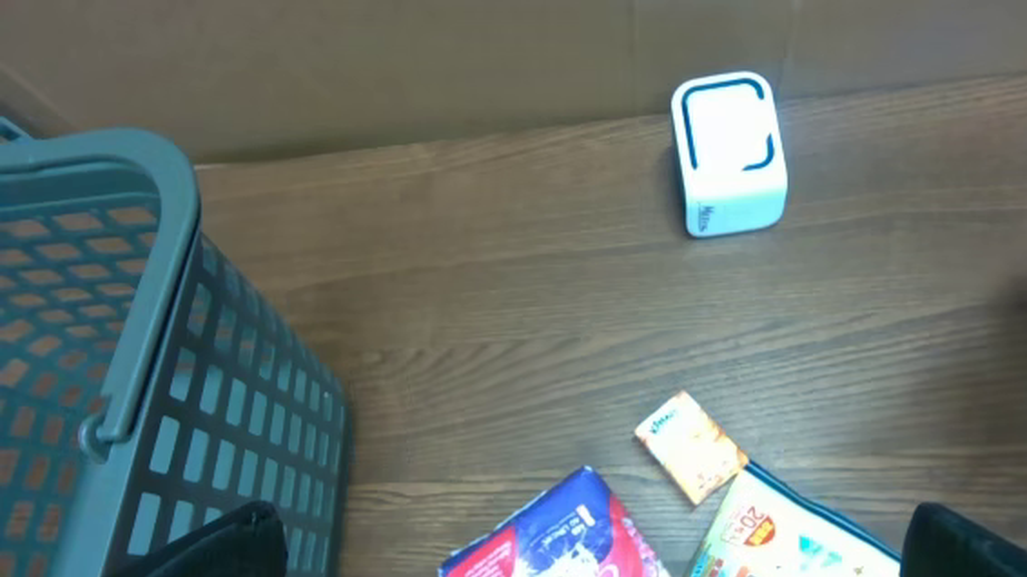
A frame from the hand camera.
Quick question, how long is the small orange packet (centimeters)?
7.4 cm
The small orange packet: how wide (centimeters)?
5.2 cm
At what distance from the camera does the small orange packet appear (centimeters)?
46.0 cm
